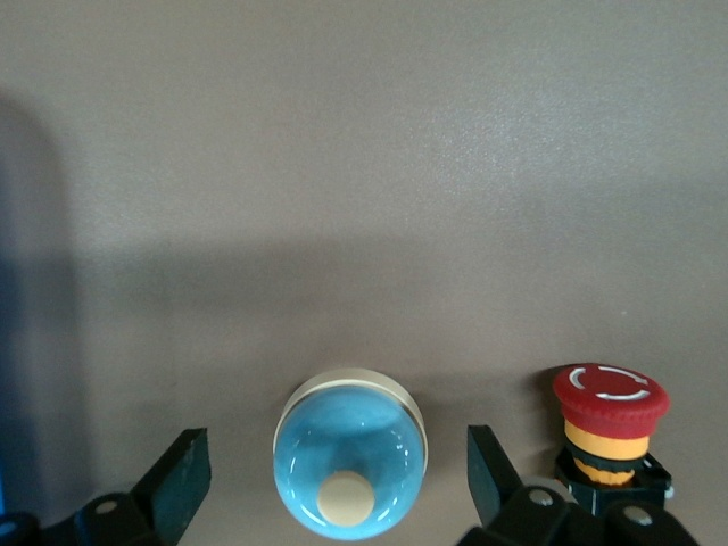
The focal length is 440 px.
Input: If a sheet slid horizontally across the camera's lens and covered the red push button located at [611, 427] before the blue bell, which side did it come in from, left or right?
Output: Right.
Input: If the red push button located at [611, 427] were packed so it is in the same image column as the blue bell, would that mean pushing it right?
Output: No.
